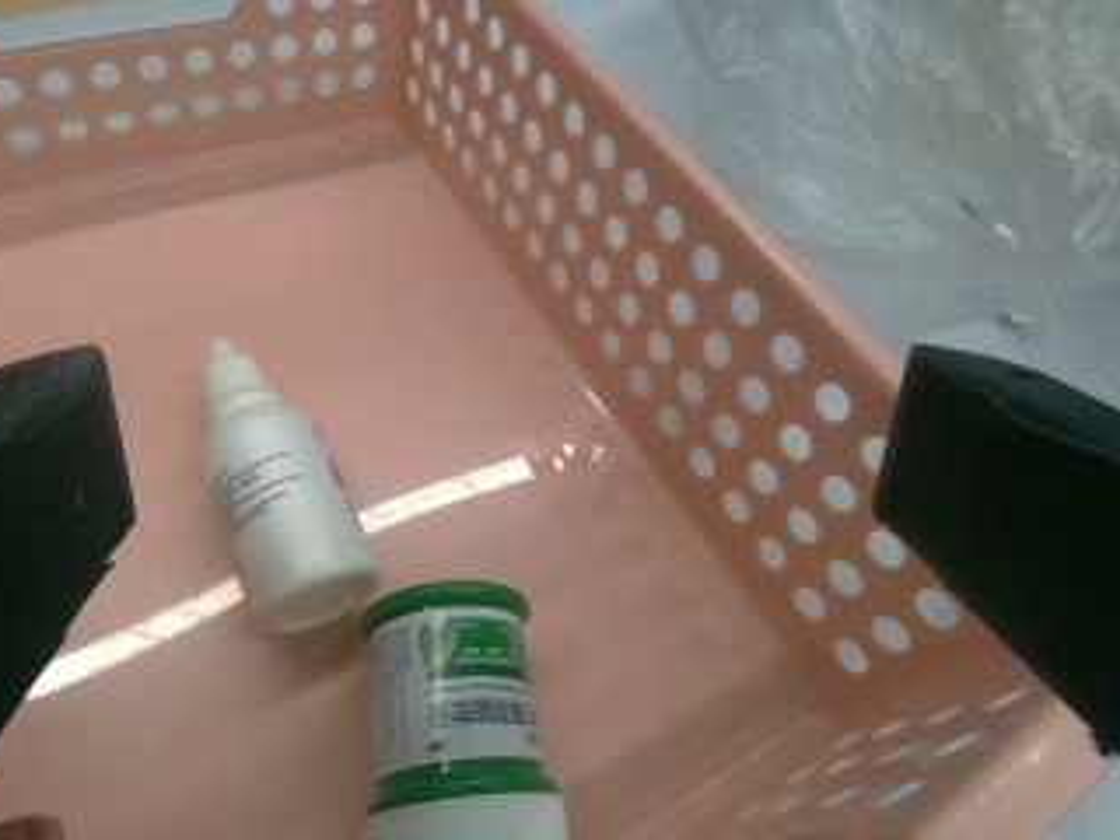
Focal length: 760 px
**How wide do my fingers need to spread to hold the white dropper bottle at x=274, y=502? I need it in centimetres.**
2.7 centimetres

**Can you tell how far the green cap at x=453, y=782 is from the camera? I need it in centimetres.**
14.1 centimetres

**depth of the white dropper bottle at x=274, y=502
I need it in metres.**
0.176 metres

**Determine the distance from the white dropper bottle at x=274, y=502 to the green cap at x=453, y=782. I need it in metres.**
0.073 metres

